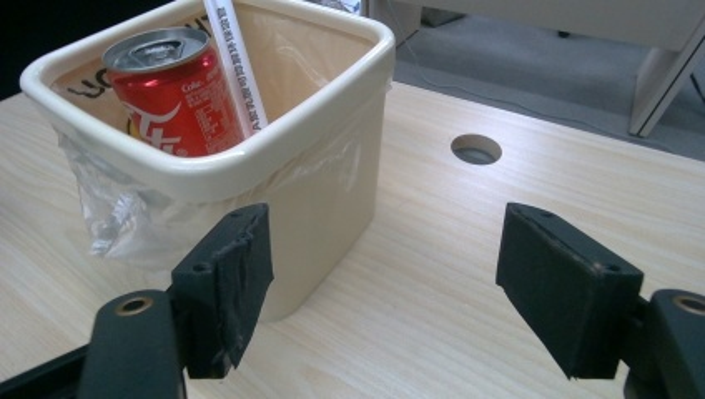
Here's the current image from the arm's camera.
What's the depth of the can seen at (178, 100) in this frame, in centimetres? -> 18.5cm.
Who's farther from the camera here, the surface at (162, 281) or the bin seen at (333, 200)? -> The surface at (162, 281).
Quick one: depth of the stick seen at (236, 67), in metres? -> 0.247m.
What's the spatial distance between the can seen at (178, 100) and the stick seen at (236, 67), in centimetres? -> 7.4cm.
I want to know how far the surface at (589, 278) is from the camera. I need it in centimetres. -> 6.5cm.
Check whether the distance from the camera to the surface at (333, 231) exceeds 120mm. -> Yes.
